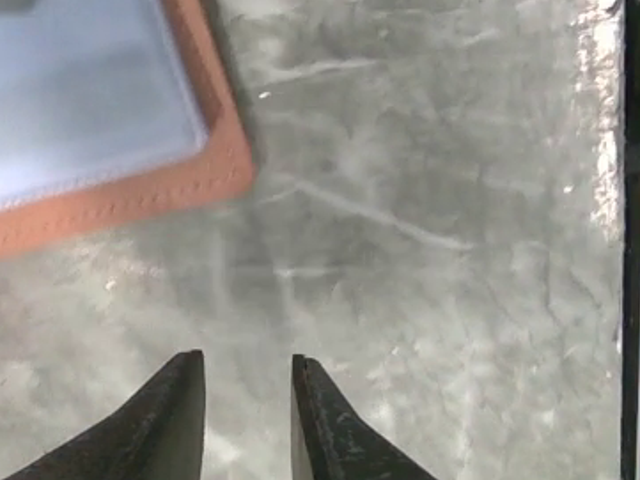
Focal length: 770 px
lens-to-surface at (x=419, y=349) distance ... 16.9 centimetres
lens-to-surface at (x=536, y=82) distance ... 14.2 centimetres
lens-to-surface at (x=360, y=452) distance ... 9.3 centimetres
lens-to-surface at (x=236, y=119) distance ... 14.4 centimetres
